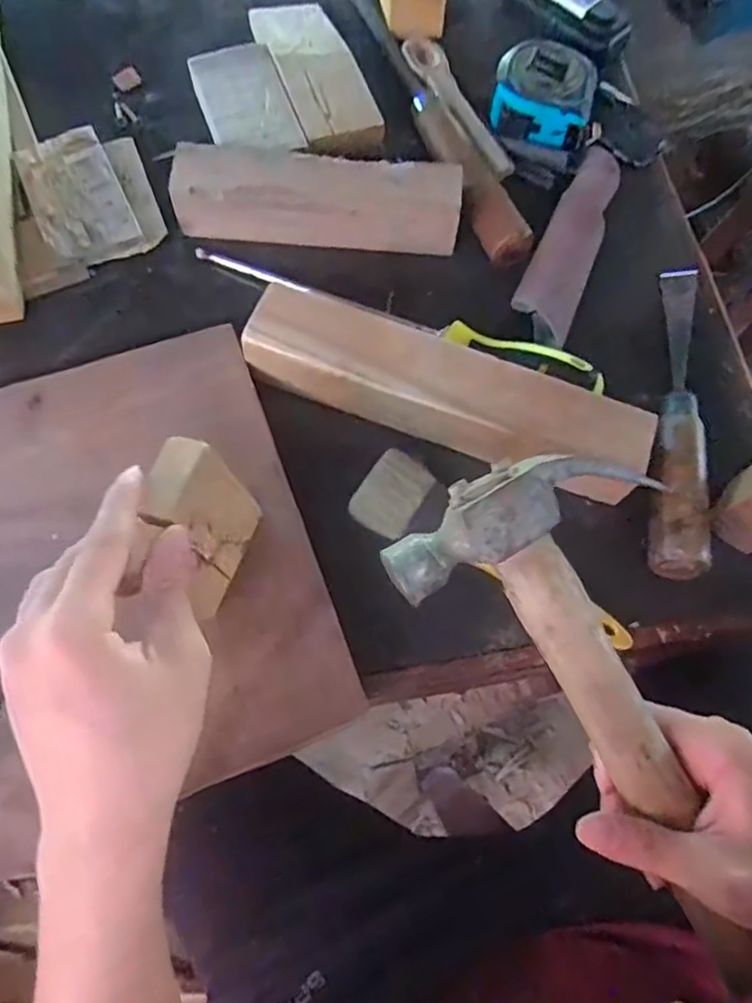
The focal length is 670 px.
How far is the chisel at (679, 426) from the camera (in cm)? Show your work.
Endpoints: (681, 269), (679, 580)
True size ≈ 19.6 cm
Apparent size = √((681 - 679)² + (580 - 269)²) = 311 px
Depth = focal length × true size / apparent size = 670 × 19.6 / 311 = 42.2 cm
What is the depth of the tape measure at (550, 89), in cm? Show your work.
Endpoints: (553, 40), (534, 146)
True size ≈ 7.9 cm
Apparent size = √((553 - 534)² + (146 - 40)²) = 108 px
Depth = focal length × true size / apparent size = 670 × 7.9 / 108 = 49.0 cm
